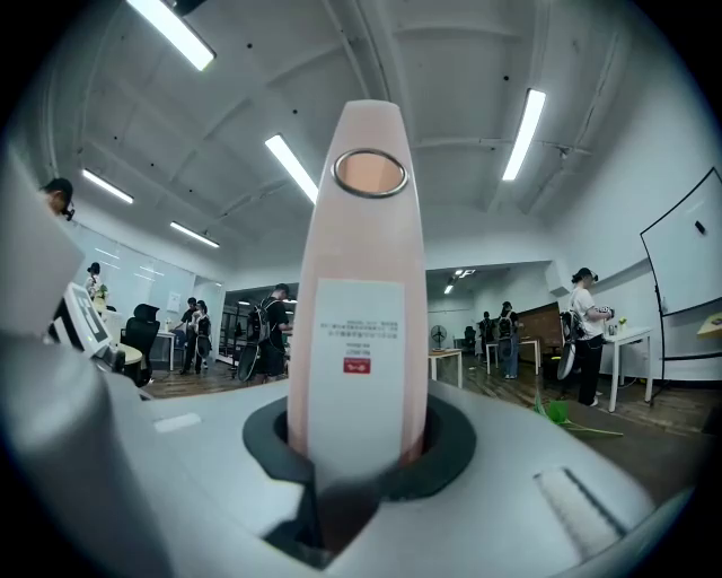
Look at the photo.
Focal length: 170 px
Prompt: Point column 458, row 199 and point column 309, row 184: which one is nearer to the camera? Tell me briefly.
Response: Point column 309, row 184 is nearer the lens.

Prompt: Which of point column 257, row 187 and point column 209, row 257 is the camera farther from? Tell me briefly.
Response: Point column 209, row 257, it's more distant.

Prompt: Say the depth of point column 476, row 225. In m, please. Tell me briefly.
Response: Maybe 2.68 m.

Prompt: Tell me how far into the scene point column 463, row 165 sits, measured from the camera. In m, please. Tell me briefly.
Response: Roughly 2.04 m from the viewpoint.

